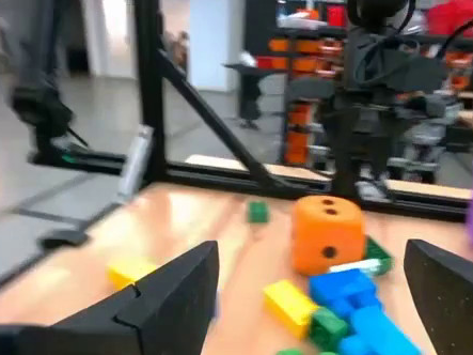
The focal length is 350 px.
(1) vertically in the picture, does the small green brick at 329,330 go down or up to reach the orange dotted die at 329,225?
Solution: up
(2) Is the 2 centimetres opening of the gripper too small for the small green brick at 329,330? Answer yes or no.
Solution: Yes.
